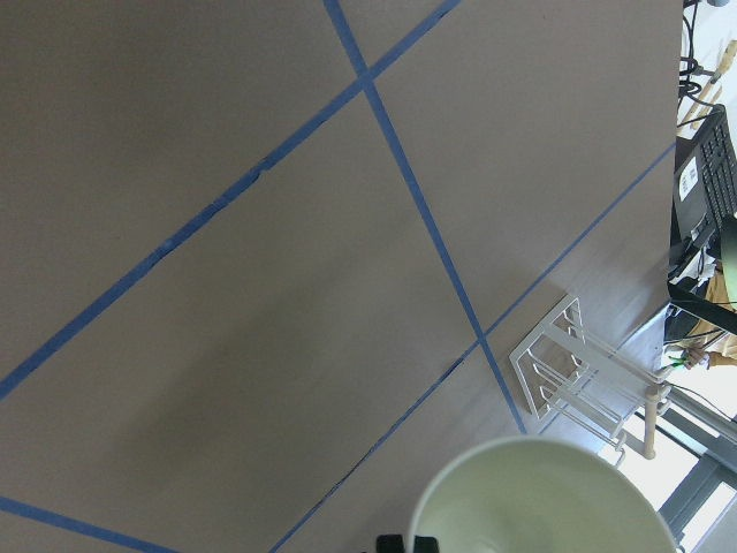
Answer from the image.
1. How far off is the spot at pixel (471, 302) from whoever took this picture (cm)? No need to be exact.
63 cm
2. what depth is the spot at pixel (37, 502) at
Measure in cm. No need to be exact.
40 cm
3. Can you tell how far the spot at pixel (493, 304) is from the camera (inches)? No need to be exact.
26 in
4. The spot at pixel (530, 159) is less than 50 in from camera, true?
yes
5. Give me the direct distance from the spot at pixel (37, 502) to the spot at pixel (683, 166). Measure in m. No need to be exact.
0.99 m
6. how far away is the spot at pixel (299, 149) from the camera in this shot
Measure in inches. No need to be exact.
15 in
